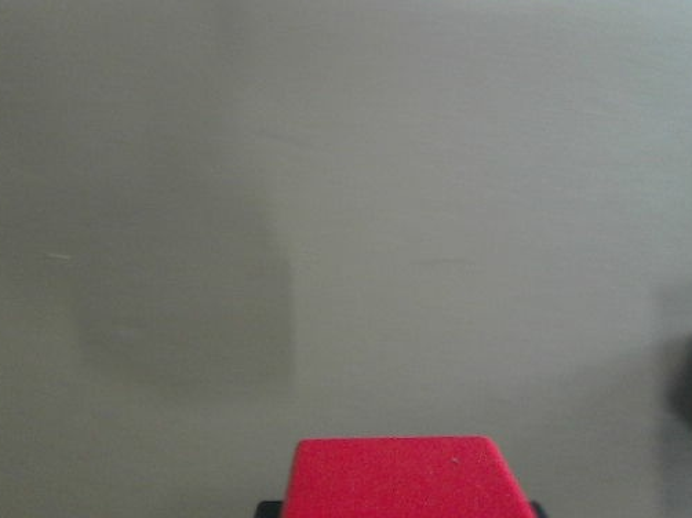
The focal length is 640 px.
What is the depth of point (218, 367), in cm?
24.7
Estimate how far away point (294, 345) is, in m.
0.250
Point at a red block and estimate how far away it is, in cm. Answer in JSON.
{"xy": [361, 477], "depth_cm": 15.0}
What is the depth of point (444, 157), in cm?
25.9
